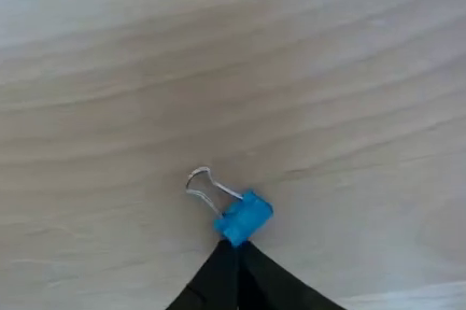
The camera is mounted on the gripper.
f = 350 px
### The small blue binder clip @ 240,219: nearer than 3 cm to the end effector's fingertips?
Yes

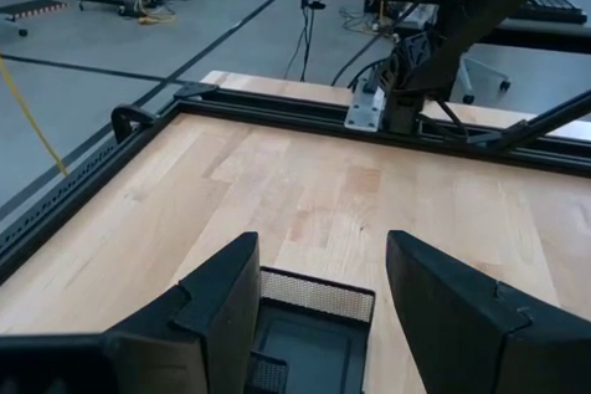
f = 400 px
### The organizer @ 315,295: nearer than 10 cm to the end effector's fingertips?
No

